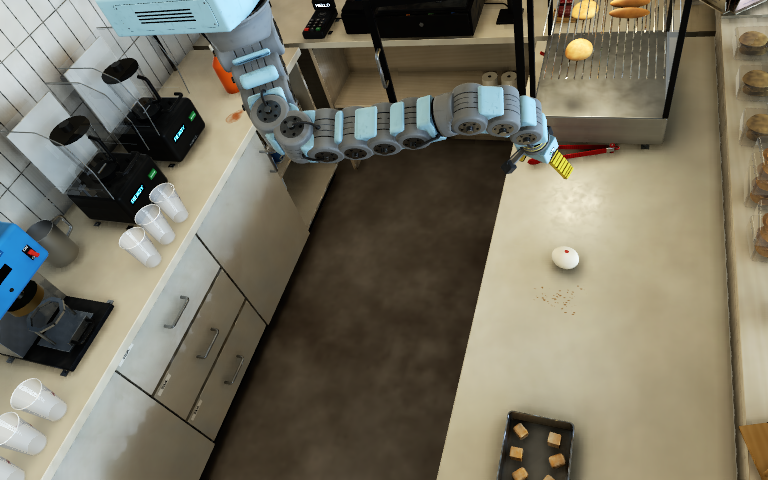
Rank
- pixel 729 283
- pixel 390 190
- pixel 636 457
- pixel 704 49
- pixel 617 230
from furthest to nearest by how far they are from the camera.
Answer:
pixel 390 190
pixel 704 49
pixel 617 230
pixel 729 283
pixel 636 457

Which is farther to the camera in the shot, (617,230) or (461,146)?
(461,146)

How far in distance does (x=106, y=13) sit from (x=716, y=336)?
1586 millimetres

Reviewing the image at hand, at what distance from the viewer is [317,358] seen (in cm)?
259.2

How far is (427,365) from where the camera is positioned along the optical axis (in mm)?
2447

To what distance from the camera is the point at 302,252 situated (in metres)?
3.001

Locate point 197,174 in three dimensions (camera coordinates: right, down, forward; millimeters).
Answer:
(-727, -255, 2218)

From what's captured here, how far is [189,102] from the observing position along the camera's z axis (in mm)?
2279

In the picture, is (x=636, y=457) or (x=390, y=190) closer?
(x=636, y=457)

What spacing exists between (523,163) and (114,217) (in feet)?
4.860

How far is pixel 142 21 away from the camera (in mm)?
1212

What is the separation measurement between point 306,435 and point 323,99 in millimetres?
1880

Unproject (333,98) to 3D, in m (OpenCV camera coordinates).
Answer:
(-0.259, -0.727, 2.925)

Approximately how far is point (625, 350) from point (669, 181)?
583 millimetres

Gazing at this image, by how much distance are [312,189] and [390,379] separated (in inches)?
46.21

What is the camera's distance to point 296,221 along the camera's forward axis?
2.786 m

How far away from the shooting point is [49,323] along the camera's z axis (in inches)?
68.49

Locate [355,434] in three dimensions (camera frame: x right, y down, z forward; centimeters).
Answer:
(-11.7, 79.7, 233.4)

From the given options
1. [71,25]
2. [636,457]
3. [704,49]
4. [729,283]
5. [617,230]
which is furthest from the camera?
[71,25]

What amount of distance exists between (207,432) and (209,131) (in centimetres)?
122.7

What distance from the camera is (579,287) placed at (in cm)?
154.6

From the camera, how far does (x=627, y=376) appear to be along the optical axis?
1372mm

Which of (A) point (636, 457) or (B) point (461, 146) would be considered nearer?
(A) point (636, 457)
